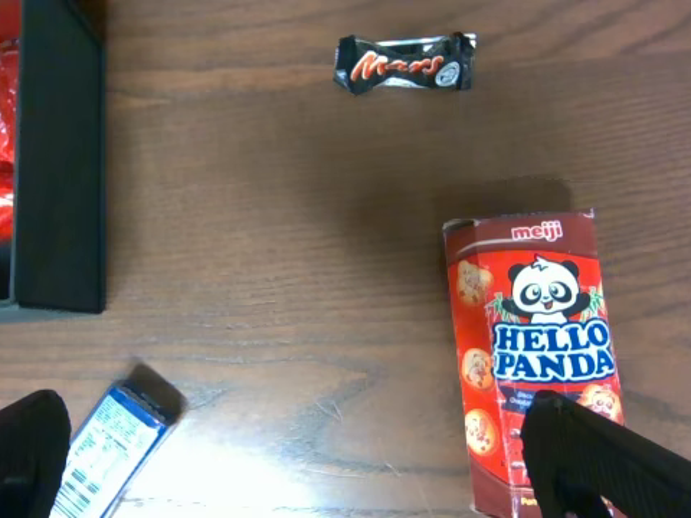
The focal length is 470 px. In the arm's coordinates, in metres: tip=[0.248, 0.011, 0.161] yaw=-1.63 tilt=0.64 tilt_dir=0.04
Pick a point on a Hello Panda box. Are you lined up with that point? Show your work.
Hello Panda box: pixel (530, 314)
Where the gripper would land if lowered vertically: (315, 380)
Offset right in the picture: about 0.103 m
Offset up in the picture: about 0.034 m
Picture right, in the arm's axes = (cos(yaw), sin(yaw)) = (cos(-1.63), sin(-1.63)) = (-0.059, -0.998)
Picture up, in the arm's axes = (-sin(yaw), cos(yaw)) = (0.998, -0.059)
Move = offset right * picture right + offset up * picture up = 0.103 * (-0.059, -0.998) + 0.034 * (0.998, -0.059) = (0.028, -0.105) m
Goal = tip + move = (0.248, 0.011) + (0.028, -0.105) = (0.276, -0.094) m
Length of the move = sqrt(0.028^2 + (-0.105)^2) = 0.109 m
Lined up (within 0.02 m)? 0.109 >= 0.02, so no
